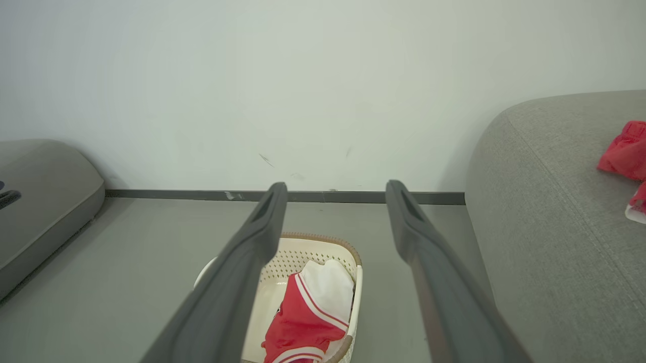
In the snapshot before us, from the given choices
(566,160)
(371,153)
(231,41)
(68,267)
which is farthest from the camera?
(68,267)

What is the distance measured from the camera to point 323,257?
532mm

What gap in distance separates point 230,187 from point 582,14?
937 millimetres

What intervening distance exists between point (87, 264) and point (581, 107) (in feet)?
4.146

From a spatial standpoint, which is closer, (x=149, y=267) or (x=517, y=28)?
(x=517, y=28)

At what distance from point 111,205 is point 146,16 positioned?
0.834 meters

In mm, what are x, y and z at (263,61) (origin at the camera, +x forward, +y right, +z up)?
(555, -134, 263)

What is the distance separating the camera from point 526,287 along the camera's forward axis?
0.286 m

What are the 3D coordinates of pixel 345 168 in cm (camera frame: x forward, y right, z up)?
(70.1, 6.2, 3.0)

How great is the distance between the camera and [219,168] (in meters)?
0.821

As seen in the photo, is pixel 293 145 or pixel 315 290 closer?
pixel 315 290

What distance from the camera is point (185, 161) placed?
0.839 m

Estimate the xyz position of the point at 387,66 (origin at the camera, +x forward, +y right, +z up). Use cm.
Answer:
(50.1, 12.8, 22.6)

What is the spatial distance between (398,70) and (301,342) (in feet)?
1.797

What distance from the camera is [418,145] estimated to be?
60.1cm

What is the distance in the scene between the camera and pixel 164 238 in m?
0.815

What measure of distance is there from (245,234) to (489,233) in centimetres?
43.9

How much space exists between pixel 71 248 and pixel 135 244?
0.881 ft

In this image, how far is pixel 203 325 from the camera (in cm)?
5.6

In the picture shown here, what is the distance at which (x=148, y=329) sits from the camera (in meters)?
0.572

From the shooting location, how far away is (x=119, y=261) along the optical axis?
76.3 centimetres

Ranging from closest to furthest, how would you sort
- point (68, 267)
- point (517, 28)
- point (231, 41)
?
point (517, 28), point (231, 41), point (68, 267)

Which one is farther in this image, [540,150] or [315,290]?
[315,290]
